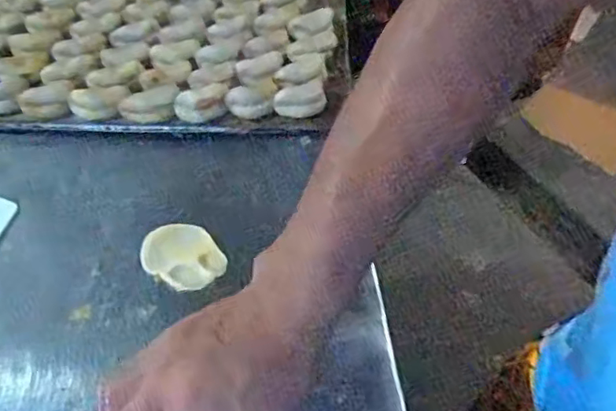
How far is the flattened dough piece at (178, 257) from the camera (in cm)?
46.5
